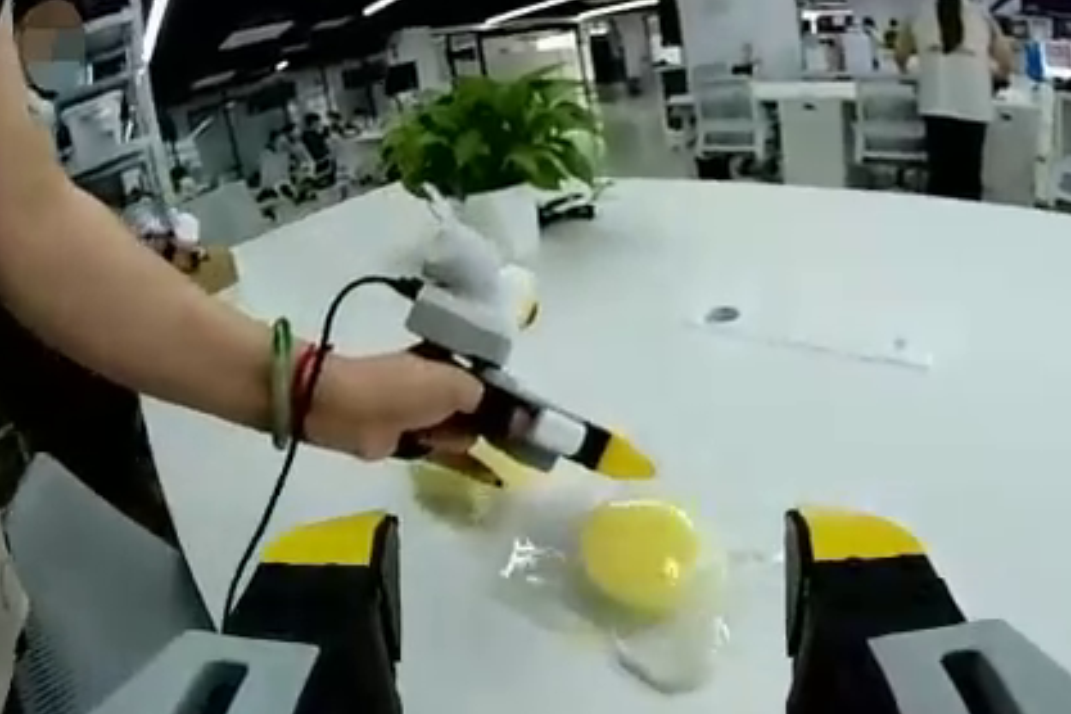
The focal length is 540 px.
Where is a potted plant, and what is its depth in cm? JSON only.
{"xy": [489, 142], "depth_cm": 82.0}
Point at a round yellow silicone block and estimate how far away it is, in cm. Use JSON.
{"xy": [635, 545], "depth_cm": 29.4}
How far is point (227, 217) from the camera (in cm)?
272.6
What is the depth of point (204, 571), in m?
0.328
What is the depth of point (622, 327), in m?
0.646
